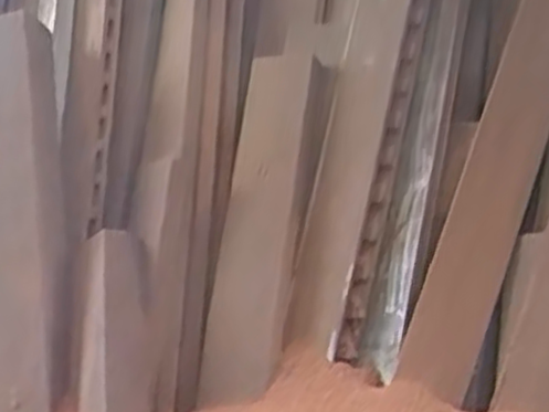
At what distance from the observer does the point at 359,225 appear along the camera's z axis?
4.000 ft

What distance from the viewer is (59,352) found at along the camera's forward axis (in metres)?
1.229

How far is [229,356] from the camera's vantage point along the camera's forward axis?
1.254 meters

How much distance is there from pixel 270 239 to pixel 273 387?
0.218m

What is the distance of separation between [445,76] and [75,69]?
1.942ft

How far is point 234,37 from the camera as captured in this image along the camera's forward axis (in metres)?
1.342

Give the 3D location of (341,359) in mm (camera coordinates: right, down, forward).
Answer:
(97, 221, 1226)

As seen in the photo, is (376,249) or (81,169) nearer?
(376,249)

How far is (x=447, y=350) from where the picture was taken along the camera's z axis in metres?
1.344

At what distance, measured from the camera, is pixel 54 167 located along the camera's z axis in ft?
4.401

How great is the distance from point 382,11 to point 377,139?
18.9 centimetres

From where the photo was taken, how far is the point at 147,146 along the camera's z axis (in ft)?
4.402

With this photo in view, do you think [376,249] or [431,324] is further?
[431,324]

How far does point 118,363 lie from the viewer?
48.23 inches

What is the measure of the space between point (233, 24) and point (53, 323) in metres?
0.536

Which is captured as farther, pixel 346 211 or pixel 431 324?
pixel 431 324

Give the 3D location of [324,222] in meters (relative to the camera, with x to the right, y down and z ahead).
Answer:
(0.073, 0.024, 1.253)

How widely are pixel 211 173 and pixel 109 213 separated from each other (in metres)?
0.173

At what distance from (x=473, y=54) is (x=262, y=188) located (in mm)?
364

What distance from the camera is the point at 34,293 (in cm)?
126.8

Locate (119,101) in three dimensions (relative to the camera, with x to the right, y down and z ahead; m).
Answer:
(-0.249, -0.169, 1.373)
